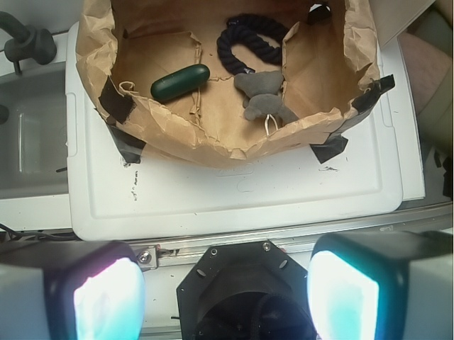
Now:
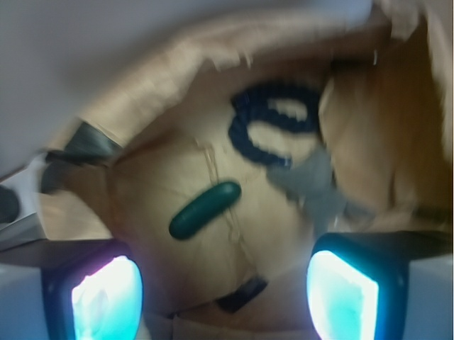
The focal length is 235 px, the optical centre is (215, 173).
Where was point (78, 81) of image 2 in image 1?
out of view
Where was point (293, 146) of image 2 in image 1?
[261, 67]
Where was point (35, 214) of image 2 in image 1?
[65, 63]
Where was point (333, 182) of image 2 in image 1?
[278, 90]
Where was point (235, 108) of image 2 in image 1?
[227, 25]
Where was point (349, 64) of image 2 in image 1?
[319, 19]
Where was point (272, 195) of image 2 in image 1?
[234, 95]
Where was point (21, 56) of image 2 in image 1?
out of view
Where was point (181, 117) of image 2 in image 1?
[188, 21]
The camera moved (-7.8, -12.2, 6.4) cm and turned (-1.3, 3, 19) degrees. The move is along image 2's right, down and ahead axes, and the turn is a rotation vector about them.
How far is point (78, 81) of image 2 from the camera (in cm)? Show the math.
Match in image 1: out of view, so can't triangulate
Depth ~ 22.0 cm
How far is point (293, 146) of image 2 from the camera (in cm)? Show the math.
Match in image 1: (261, 67)
Lens distortion: small
Corrected for the turn = (261, 67) rotated by (1.3, -3, -19) degrees = (211, 54)
Shift in y = 54 - 146 = -92 px
Pixels from centre = 54 - 173 = -119 px
Depth = (focal length * move down - pixels from centre * move ahead) / shift = (235 * (-12.2) - (-119) * 6.4) / (-92) = (-2867 - (-761.6)) / (-92) = -2105.4 / (-92) = 22.9 cm
